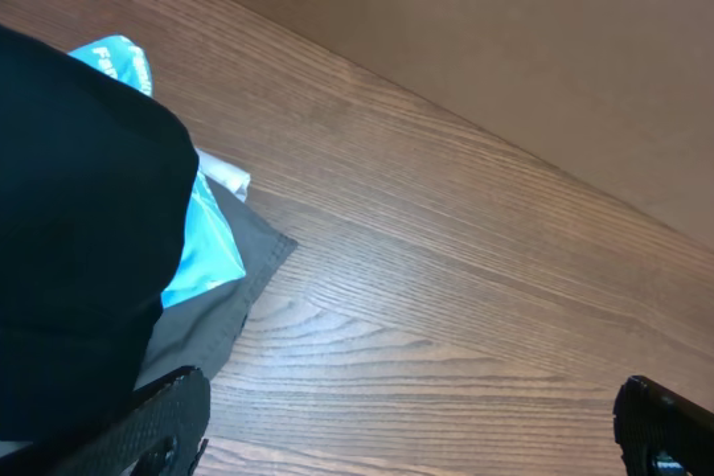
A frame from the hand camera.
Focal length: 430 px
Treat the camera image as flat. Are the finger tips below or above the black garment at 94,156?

below

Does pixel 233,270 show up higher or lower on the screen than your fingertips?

higher

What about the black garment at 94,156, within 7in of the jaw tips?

no

